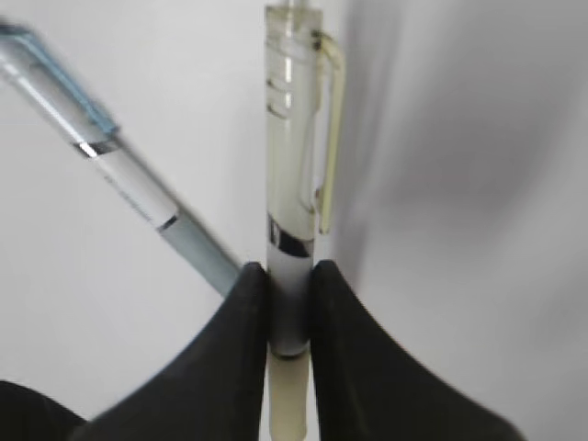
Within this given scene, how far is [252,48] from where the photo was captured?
13.9 cm

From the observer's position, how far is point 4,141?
0.160 metres

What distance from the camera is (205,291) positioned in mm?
187

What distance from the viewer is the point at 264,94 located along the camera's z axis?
0.145 meters

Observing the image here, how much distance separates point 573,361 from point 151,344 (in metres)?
0.182

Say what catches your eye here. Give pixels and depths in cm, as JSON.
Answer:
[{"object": "pale yellowish pen", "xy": [293, 174], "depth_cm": 9.8}]

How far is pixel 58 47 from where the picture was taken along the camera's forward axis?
14.2 centimetres

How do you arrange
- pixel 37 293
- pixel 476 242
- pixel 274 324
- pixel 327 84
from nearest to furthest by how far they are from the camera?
pixel 274 324
pixel 327 84
pixel 476 242
pixel 37 293

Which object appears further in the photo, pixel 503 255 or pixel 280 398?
pixel 503 255

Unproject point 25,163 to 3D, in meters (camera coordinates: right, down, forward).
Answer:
(-0.097, -0.015, 0.164)

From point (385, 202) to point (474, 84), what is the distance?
0.158 feet

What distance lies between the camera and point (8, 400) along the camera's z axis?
0.227 metres

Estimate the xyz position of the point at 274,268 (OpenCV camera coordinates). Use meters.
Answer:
(-0.005, 0.016, 0.107)

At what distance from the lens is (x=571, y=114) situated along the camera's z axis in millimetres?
142

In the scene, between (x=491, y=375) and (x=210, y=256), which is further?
(x=491, y=375)

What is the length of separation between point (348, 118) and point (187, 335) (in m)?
0.120

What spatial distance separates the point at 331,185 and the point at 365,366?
0.297ft

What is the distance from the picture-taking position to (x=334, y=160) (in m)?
0.153
